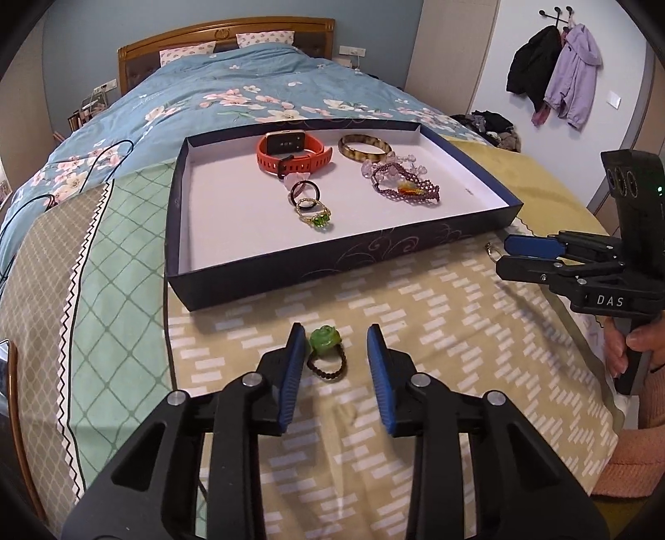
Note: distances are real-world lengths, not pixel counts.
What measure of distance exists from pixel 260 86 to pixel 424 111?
610 millimetres

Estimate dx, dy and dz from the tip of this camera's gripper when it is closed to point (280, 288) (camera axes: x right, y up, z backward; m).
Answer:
(-0.031, 0.023, -0.015)

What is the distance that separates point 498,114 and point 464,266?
6.267ft

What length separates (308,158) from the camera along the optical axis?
20.9 centimetres

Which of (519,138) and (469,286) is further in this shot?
(519,138)

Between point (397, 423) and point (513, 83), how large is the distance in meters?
1.92

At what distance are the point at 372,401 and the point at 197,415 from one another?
3.15 inches

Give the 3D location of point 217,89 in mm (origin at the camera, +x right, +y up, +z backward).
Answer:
(-365, 557, -591)

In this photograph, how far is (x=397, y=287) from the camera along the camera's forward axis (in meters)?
0.16

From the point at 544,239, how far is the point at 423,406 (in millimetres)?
196

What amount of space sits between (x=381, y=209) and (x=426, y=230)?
5.6 centimetres

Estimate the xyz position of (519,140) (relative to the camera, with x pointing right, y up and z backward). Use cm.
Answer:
(124.9, 86.5, -123.6)

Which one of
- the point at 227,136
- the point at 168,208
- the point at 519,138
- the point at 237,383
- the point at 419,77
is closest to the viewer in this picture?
the point at 237,383

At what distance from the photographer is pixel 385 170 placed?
220mm

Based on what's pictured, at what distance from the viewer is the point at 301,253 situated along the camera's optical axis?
128 mm

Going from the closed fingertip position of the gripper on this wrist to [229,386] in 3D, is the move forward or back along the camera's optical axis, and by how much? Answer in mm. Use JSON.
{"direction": "back", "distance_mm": 59}

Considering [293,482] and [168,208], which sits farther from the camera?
[168,208]

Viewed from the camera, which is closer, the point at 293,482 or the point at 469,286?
the point at 293,482

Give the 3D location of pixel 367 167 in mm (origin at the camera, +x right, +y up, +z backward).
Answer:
(31, 97, -233)

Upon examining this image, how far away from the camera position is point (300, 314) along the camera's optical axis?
137mm

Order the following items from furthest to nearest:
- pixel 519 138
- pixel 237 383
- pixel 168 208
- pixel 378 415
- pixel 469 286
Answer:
pixel 519 138, pixel 469 286, pixel 168 208, pixel 378 415, pixel 237 383

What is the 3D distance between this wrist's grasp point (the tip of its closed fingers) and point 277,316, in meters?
0.03

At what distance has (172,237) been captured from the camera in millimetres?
124

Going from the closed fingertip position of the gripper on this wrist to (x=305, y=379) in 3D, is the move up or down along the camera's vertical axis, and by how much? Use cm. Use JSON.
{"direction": "down", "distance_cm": 1.9}

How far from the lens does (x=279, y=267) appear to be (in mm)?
130

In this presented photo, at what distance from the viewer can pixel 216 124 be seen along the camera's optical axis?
401mm

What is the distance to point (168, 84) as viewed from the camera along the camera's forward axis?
884 millimetres
